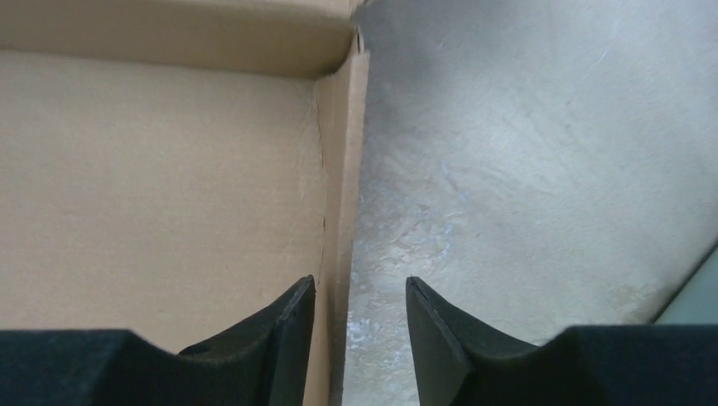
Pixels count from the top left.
- dist point (252, 306) to point (520, 179) in centimetres?
= 14.7
- Give me the range from the camera to point (226, 127). [centimetres]
= 15.7
- How far off is point (229, 136) from point (229, 114) in centimetres?
= 0.9
- what's the real distance point (545, 335) to point (491, 110)
[centimetres]
= 13.2
- How far back from the lens is point (229, 114) in centimetres?
= 15.6
- If I'm looking through this camera, how far away is point (520, 179) in centimetres?
= 18.5
- closer one? point (229, 136) / point (545, 335)
= point (229, 136)
